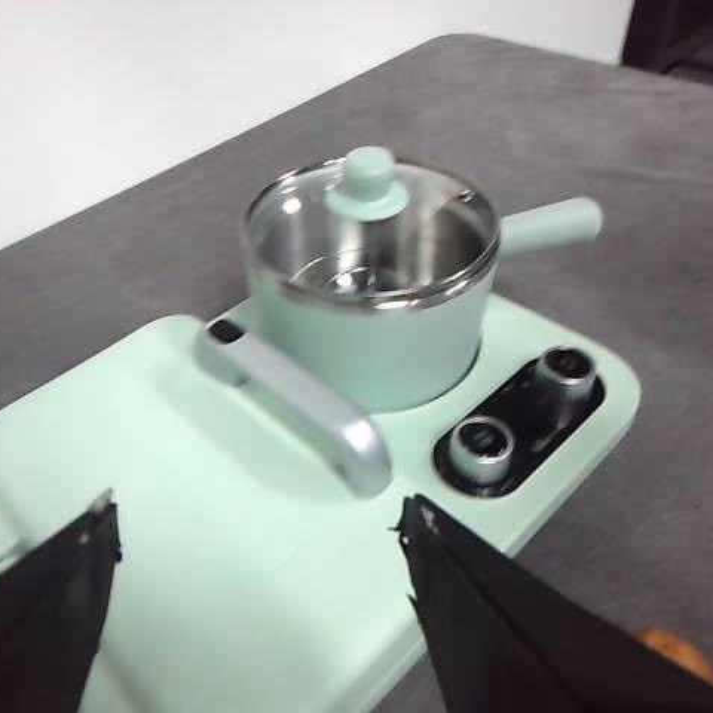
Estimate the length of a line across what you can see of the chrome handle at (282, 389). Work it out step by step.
Physical span ≈ 13.6 cm
Opposite edges: (205, 325), (391, 478)
Apparent span = √((391 − 205)² + (478 − 325)²) = 241 px
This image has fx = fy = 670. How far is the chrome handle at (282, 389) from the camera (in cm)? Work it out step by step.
Depth = focal length × physical span / apparent span = 670 × 13.6 / 241 = 37.8 cm
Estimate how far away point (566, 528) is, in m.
0.417
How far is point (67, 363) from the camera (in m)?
0.569
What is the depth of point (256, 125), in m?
0.872
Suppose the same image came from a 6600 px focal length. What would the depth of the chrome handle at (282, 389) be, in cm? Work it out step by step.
Depth = focal length × physical span / apparent span = 6600 × 13.6 / 241 = 372.4 cm
